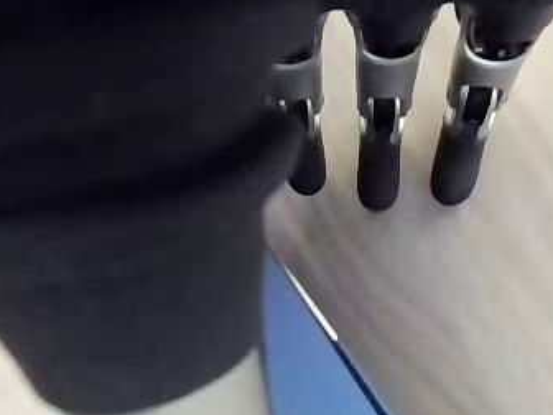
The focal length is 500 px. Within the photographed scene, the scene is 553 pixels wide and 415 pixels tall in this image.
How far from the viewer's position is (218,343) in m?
0.055

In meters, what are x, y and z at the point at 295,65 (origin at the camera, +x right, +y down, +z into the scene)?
(0.005, -0.031, 0.117)

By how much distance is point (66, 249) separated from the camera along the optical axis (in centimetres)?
5.0

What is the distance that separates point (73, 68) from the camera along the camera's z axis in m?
0.047

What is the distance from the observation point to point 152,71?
1.94 inches

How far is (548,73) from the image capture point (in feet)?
0.388

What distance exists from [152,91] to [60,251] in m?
0.017

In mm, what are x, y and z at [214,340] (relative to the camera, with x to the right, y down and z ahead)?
(-7, 15, 54)

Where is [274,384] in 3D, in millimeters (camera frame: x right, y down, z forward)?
(-1, 45, 121)

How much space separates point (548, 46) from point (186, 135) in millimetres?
101

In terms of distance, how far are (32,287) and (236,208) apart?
0.022 metres

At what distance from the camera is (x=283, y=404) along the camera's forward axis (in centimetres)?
11.9

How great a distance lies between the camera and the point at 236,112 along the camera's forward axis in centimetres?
5.5

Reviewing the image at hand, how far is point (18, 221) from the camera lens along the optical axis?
5.0cm

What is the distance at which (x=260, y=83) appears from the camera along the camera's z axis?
0.189 ft
